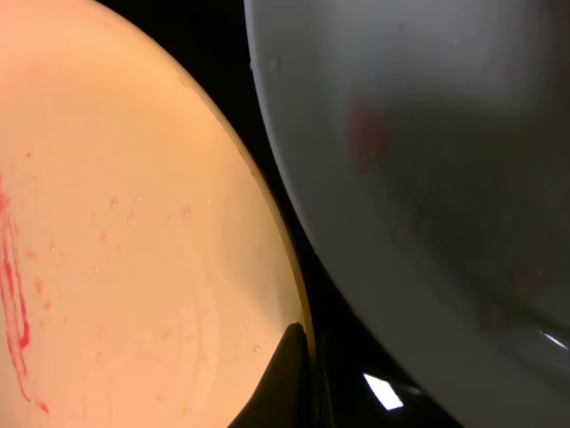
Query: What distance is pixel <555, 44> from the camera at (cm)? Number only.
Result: 6.7
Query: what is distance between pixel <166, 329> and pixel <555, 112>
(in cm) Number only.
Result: 11.3
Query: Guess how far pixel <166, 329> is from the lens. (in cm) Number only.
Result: 11.8
